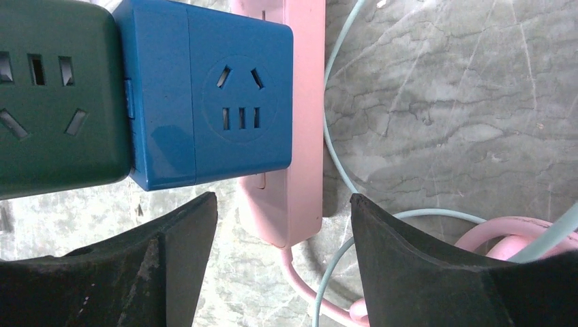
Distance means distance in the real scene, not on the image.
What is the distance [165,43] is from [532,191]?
0.508 ft

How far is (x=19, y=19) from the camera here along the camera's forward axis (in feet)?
0.26

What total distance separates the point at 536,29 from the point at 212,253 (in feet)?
0.75

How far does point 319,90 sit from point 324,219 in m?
0.08

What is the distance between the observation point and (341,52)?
154 millimetres

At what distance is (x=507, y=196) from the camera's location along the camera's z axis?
0.13m

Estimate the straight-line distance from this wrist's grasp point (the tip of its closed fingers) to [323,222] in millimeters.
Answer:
39

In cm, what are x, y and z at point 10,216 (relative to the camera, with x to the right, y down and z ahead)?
(-37.6, 7.2, 38.8)

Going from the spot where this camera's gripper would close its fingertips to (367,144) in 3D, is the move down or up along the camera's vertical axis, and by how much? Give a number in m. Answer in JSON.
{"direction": "up", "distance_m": 0.028}

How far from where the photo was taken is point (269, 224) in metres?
0.15

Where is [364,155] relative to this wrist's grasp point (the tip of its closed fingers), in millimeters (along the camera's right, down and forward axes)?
(43, -22, 8)

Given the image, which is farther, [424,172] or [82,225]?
[82,225]

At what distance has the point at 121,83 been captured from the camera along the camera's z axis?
9.5 centimetres

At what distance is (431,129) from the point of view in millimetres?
141

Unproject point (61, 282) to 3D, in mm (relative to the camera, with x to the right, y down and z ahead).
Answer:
(-40, 21, 50)

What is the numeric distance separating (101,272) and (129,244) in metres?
0.02

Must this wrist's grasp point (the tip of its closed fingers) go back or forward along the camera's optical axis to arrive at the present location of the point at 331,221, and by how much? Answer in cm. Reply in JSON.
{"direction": "forward", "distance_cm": 2.4}

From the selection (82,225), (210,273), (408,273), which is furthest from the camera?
(82,225)

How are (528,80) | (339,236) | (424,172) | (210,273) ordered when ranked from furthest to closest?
(210,273) > (339,236) > (424,172) > (528,80)

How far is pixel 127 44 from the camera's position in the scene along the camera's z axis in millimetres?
90

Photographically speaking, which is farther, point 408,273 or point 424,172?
point 424,172

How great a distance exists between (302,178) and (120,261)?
85 mm

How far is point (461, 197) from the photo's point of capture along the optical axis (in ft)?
0.46

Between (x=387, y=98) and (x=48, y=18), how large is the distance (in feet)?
0.44

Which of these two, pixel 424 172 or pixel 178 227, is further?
pixel 424 172

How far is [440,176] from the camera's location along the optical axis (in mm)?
142

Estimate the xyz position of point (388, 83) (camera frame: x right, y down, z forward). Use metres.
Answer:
(0.046, -0.039, 0.146)
